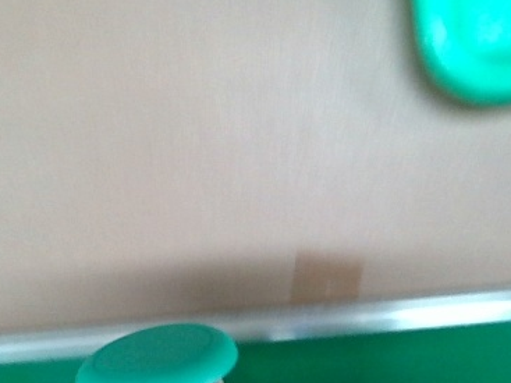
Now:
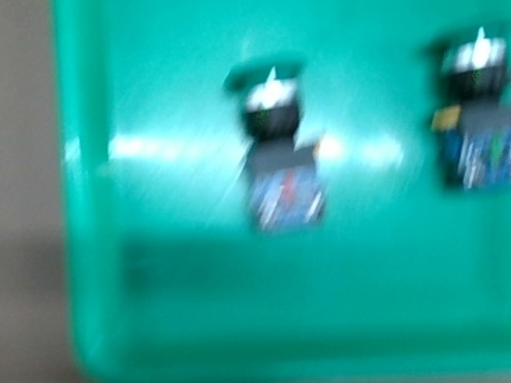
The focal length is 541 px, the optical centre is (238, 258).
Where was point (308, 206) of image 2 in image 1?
out of view
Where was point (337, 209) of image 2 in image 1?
out of view
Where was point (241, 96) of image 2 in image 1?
out of view
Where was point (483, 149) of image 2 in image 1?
out of view
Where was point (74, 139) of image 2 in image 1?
out of view
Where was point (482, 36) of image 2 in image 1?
out of view
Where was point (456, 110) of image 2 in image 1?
out of view
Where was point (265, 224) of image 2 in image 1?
out of view
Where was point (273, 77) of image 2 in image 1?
out of view
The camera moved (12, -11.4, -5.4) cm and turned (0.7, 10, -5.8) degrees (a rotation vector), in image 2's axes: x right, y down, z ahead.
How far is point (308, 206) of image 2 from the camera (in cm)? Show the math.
Same point in image 1: out of view, so can't triangulate
Depth: about 25.6 cm
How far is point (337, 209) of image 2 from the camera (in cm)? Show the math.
Same point in image 1: out of view, so can't triangulate
Depth: about 28.5 cm
